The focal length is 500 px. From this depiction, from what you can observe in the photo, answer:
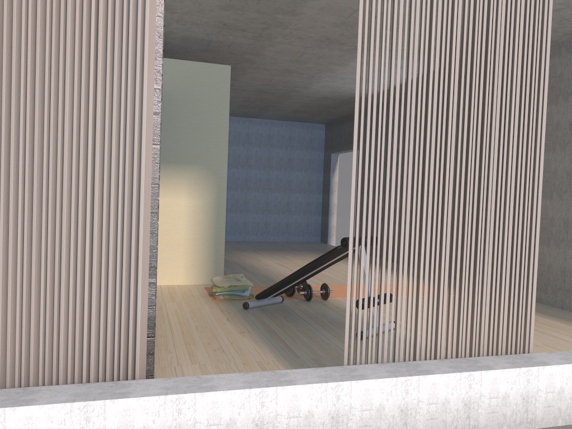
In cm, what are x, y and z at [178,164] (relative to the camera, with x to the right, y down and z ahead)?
(-120, -56, 554)

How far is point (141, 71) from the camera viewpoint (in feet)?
6.72

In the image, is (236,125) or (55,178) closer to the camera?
(55,178)

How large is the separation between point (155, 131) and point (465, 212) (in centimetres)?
164

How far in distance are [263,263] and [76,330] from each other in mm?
5674

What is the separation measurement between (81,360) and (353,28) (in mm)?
4150

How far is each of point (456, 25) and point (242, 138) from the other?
28.8 feet

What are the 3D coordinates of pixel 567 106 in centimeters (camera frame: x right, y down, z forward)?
(288, -111, 507)

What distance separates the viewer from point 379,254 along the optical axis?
2.38 metres

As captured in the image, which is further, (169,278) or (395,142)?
(169,278)

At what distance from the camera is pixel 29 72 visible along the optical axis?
1.91 m

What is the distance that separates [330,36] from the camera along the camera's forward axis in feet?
17.3

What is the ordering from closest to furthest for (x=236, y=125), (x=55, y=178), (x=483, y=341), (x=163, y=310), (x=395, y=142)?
(x=55, y=178), (x=395, y=142), (x=483, y=341), (x=163, y=310), (x=236, y=125)

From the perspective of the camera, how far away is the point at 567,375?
8.13 feet

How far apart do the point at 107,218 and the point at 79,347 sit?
534 millimetres

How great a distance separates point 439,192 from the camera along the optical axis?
2468mm

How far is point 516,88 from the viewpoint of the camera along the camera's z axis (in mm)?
2566

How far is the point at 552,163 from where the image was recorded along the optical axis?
5.22 m

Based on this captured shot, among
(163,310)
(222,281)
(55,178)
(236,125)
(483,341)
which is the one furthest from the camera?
(236,125)

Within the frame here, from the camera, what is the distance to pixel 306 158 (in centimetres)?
1152

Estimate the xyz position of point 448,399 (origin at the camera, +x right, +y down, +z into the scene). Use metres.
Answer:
(0.75, 0.85, 2.28)

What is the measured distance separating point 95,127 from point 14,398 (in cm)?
107

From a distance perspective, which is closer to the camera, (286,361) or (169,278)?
(286,361)
